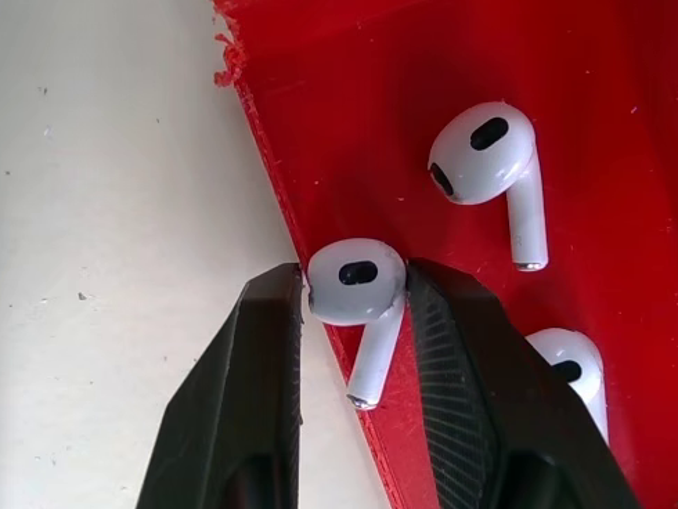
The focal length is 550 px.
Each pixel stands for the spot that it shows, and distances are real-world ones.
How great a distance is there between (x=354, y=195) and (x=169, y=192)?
0.127ft

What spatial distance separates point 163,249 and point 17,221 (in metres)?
0.031

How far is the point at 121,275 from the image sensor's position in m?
0.117

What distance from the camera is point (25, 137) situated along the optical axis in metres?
0.110

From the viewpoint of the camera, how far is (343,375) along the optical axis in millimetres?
121

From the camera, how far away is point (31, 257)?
0.114m

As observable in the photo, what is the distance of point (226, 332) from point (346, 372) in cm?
5.0

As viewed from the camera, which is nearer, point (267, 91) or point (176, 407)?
point (176, 407)

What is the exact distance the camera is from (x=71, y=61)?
0.107 m

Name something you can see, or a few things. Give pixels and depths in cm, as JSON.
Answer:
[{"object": "earbud", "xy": [357, 287], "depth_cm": 9.8}]

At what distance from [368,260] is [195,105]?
48 millimetres

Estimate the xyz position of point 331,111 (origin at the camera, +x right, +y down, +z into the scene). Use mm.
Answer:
(-2, -29, 110)

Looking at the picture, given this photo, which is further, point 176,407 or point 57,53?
point 57,53

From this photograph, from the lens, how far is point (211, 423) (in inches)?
2.53

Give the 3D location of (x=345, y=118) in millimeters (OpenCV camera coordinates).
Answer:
(1, -28, 110)

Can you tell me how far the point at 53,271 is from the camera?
0.115m

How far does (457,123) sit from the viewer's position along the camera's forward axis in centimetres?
10.4

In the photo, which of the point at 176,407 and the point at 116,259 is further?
the point at 116,259
